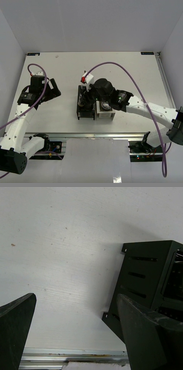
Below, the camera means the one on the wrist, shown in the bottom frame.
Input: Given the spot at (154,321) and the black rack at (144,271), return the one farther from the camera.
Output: black rack at (144,271)
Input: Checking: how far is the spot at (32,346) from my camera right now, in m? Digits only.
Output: 0.316
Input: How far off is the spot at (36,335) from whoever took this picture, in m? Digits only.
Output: 0.315
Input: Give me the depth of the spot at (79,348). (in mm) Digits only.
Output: 360
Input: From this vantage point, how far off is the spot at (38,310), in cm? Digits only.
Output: 30.6
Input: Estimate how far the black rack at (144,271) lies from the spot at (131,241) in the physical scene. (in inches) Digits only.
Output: 4.5
